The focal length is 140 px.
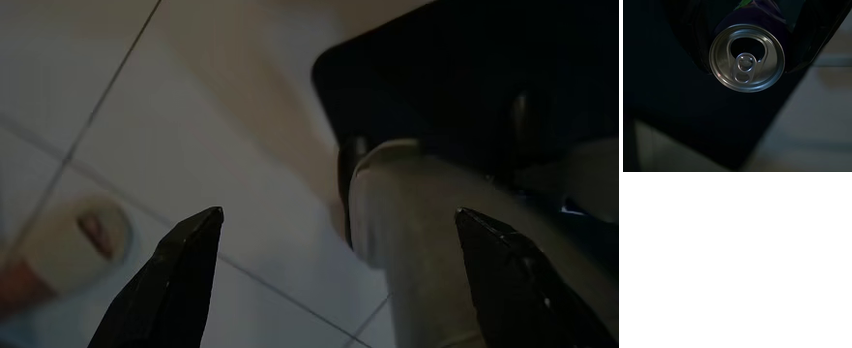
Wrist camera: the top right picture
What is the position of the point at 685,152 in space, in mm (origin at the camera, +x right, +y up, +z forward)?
(-302, -371, 819)

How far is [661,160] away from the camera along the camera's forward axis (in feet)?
2.769

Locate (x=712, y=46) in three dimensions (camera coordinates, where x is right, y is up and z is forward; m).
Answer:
(-0.015, 0.025, 0.086)

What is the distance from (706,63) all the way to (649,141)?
94.8 centimetres

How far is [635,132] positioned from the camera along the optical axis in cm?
81.8

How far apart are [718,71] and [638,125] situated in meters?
0.926

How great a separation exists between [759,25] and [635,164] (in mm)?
1123

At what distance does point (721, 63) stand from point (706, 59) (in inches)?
0.43

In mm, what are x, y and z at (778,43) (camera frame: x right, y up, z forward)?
(24, 26, 82)

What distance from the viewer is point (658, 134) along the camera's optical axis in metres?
0.811

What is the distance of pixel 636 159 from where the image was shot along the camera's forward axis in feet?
2.799

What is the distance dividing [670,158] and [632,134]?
0.263m

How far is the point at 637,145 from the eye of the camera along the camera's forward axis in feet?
2.741

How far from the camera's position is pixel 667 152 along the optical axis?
0.832 m

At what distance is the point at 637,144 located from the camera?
32.81 inches

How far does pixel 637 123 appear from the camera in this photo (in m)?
0.804

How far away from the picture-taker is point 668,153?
2.732ft
